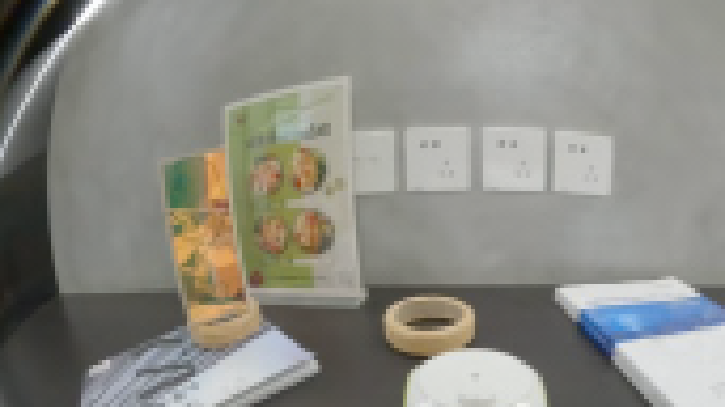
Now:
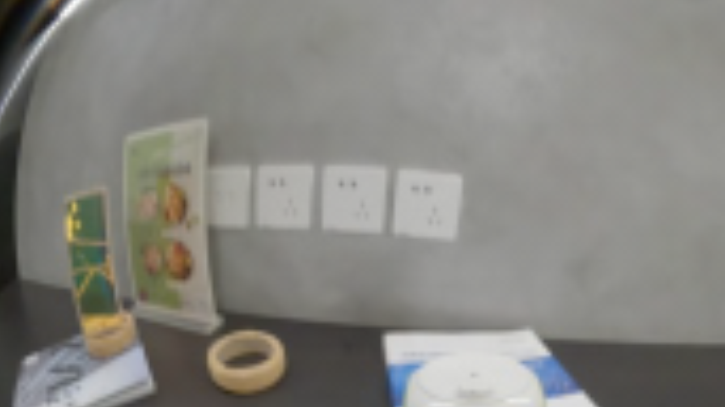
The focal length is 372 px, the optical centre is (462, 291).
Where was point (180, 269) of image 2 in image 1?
[315, 241]
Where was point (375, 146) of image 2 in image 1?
[530, 108]
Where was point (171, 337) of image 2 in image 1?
[308, 316]
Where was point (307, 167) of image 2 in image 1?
[461, 128]
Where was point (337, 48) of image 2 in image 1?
[478, 16]
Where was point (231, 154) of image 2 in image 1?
[369, 118]
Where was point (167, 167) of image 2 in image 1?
[292, 131]
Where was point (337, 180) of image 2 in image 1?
[496, 140]
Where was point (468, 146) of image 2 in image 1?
[612, 109]
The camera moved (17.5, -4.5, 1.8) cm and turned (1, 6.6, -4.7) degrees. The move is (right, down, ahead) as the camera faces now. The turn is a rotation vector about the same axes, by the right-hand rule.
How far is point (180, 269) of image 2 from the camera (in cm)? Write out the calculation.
Same point in image 1: (315, 241)
Lens distortion: too large to triangulate
Depth by eye ~ 43.3 cm
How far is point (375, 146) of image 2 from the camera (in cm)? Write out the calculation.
Same point in image 1: (530, 108)
Lens distortion: too large to triangulate
Depth by eye ~ 45.6 cm
